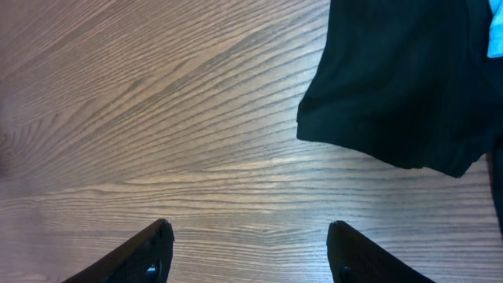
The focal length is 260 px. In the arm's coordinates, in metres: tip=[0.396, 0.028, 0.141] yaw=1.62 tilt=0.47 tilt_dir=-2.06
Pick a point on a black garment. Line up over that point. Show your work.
Black garment: at (402, 101)
Where the gripper would land: (316, 149)
Offset right in the picture: about 0.062 m
Offset up in the picture: about 0.045 m
Picture right, in the arm's axes = (cos(yaw), sin(yaw)) = (cos(1.62), sin(1.62)) = (-0.049, 0.999)
Picture up, in the arm's axes = (-sin(yaw), cos(yaw)) = (-0.999, -0.049)
Move = offset right * picture right + offset up * picture up = 0.062 * (-0.049, 0.999) + 0.045 * (-0.999, -0.049) = (-0.048, 0.060) m
Target = tip + move = (0.396, 0.028) + (-0.048, 0.060) = (0.348, 0.088) m
Distance to move = sqrt((-0.048)^2 + 0.060^2) = 0.077 m
Lined up before moving (within 0.02 m)? 0.077 >= 0.02, so no
